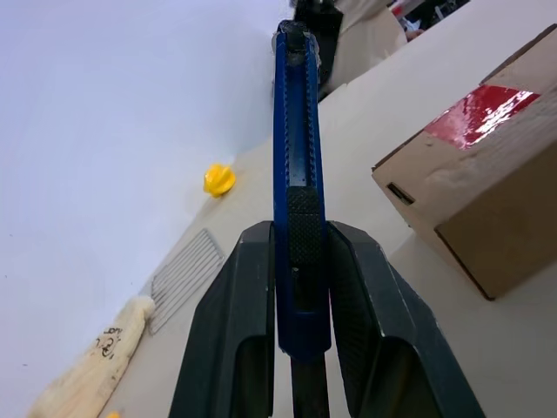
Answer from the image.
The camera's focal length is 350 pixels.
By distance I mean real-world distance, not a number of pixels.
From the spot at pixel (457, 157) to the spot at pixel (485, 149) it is 0.013 meters.
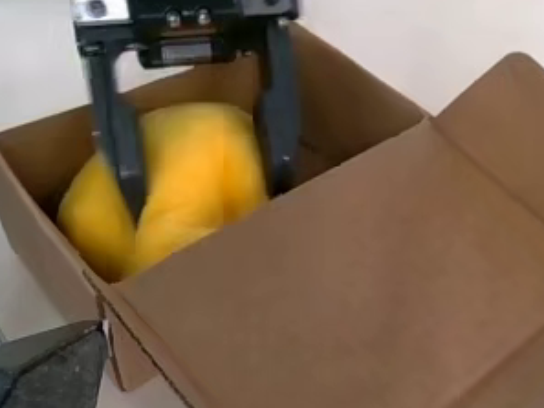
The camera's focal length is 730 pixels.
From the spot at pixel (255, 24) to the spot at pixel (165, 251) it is 0.092 meters.
